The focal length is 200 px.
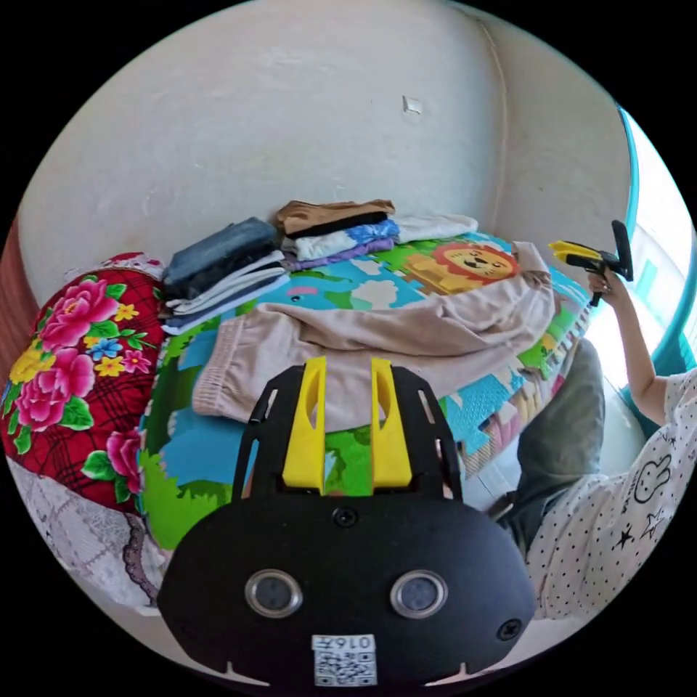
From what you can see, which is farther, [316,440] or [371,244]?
[371,244]

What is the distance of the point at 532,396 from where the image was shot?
0.952 ft

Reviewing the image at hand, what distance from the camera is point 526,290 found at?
0.466m

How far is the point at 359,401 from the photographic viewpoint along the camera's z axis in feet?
1.014

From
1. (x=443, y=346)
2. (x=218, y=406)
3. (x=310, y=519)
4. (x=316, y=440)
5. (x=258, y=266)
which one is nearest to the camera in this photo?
(x=310, y=519)

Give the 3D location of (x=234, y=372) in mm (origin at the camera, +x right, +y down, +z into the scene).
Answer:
(-197, 31, 320)

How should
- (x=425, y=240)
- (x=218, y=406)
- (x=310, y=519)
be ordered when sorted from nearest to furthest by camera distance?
(x=310, y=519) → (x=218, y=406) → (x=425, y=240)

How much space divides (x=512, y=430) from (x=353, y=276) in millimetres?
563

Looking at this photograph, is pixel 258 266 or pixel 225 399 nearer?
pixel 225 399

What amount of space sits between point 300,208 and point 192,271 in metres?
0.512

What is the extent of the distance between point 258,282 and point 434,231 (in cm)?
74.8

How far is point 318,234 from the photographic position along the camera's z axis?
62.0 centimetres

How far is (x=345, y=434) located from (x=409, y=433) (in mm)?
225

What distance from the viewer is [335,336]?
36.8 cm

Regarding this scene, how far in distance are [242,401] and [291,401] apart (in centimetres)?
25.5

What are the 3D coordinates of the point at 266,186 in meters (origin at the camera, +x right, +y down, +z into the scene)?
(-0.353, -0.714, 0.658)

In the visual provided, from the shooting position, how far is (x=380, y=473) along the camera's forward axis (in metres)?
0.062

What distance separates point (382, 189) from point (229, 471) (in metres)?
1.278

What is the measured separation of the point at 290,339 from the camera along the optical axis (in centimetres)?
38.4

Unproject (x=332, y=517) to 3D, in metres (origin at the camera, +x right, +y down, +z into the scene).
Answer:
(-0.005, 0.044, 0.046)

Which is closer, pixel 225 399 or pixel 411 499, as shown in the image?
pixel 411 499

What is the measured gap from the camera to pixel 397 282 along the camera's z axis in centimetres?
55.4

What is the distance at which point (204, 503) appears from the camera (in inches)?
8.05
